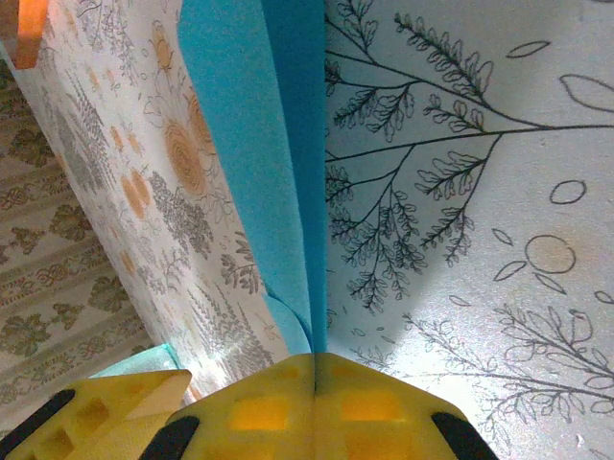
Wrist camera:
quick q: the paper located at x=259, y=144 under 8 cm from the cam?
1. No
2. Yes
1
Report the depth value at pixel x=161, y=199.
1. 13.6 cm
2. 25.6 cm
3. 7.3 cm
2
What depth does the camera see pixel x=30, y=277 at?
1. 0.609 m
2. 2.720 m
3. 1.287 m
1
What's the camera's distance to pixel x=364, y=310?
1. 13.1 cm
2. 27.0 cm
1
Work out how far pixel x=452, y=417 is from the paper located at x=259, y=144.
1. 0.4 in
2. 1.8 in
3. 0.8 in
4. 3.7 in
4
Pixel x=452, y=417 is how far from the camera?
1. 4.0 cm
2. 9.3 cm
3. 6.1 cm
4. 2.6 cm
3
